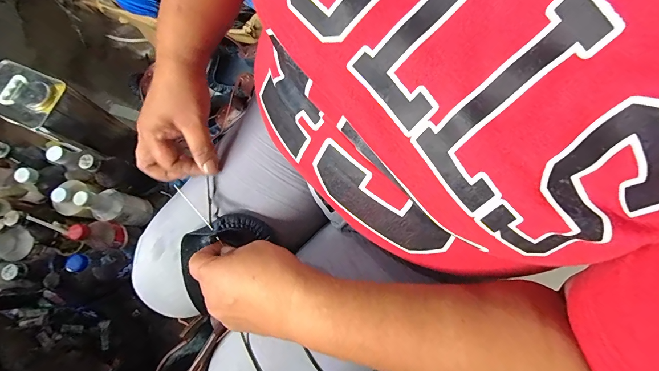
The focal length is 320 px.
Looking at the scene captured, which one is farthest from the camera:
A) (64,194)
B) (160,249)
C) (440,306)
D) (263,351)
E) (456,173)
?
(64,194)

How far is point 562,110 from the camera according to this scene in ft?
0.395

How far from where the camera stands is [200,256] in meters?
0.285

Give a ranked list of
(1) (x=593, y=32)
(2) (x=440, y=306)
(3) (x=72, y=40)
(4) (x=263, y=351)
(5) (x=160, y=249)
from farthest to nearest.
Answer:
1. (3) (x=72, y=40)
2. (5) (x=160, y=249)
3. (4) (x=263, y=351)
4. (2) (x=440, y=306)
5. (1) (x=593, y=32)

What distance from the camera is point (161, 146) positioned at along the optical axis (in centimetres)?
31.4

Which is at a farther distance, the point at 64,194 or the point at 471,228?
the point at 64,194

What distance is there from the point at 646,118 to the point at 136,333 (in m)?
0.868

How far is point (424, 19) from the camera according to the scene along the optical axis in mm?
140

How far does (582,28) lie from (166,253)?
36.3 cm

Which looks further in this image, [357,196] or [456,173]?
[357,196]

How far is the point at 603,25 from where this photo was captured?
110 mm

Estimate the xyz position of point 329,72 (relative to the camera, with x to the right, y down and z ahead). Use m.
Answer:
(0.000, -0.058, 0.164)

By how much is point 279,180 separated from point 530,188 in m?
0.250

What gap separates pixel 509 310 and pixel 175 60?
33.4 centimetres

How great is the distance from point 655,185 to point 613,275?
0.082m

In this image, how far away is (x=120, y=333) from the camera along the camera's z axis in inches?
27.04

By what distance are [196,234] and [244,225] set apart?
1.82 inches

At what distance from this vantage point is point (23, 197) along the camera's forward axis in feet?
2.401

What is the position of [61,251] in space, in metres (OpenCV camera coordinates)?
(-0.537, 0.132, 0.642)

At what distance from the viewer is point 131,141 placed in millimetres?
862

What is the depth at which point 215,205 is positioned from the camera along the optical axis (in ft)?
1.078

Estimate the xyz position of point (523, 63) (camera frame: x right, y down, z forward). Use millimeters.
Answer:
(75, -47, 125)

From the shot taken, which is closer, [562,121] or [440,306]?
[562,121]
